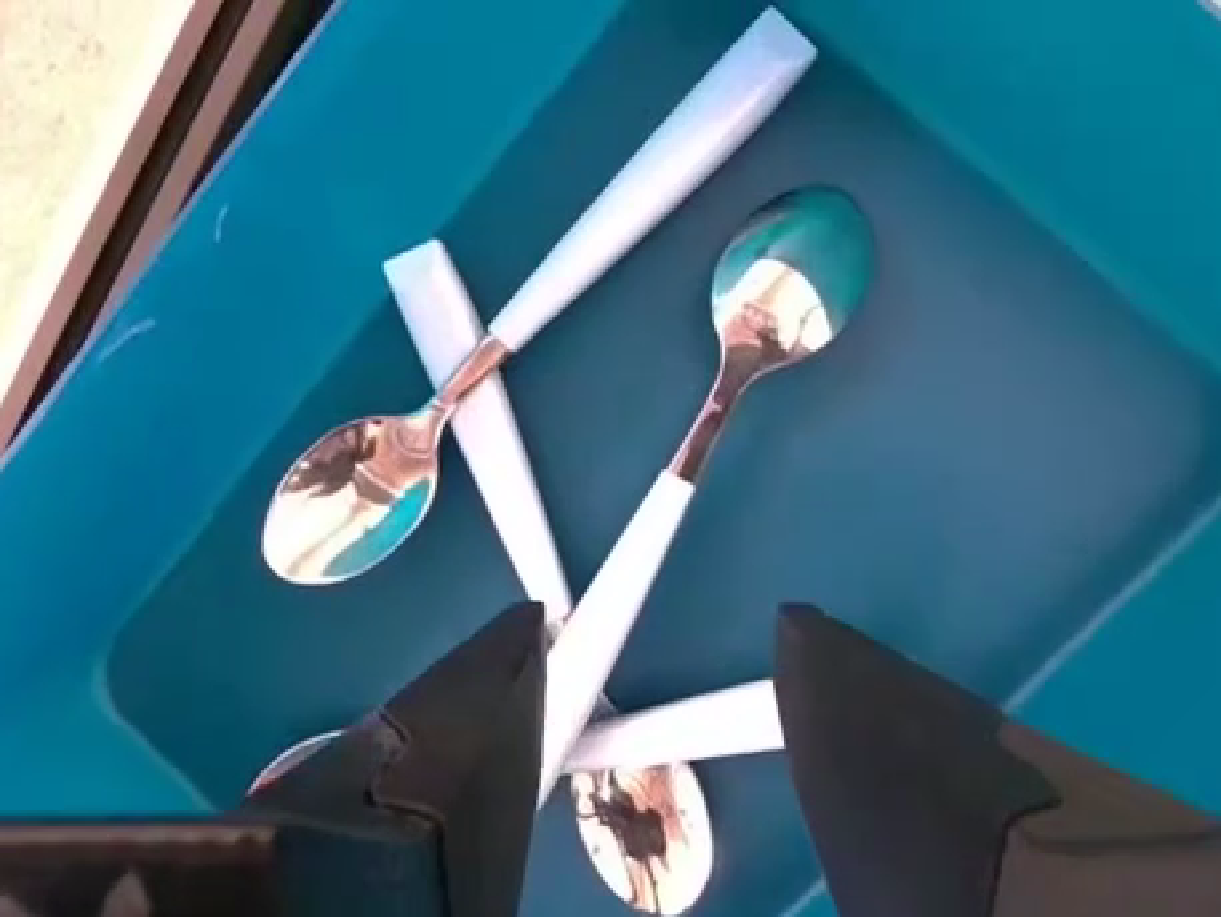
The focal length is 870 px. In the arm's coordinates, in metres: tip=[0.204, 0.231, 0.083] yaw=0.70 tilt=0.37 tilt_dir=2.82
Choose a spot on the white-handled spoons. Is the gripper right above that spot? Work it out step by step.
White-handled spoons: at (641, 545)
Where the gripper would land: (706, 558)
Gap right in the image: about -0.013 m
Gap up in the image: about 0.005 m
Image right, in the arm's axes = (cos(yaw), sin(yaw)) = (cos(0.70), sin(0.70)) = (0.765, 0.644)
Image up, in the arm's axes = (-sin(yaw), cos(yaw)) = (-0.644, 0.765)
Move = gap right * image right + gap up * image up = -0.013 * (0.765, 0.644) + 0.005 * (-0.644, 0.765) = (-0.013, -0.005) m
Target = tip + move = (0.204, 0.231) + (-0.013, -0.005) = (0.191, 0.226) m
Length of the move = sqrt((-0.013)^2 + (-0.005)^2) = 0.014 m
Lined up (within 0.02 m)? 0.014 < 0.02, so yes
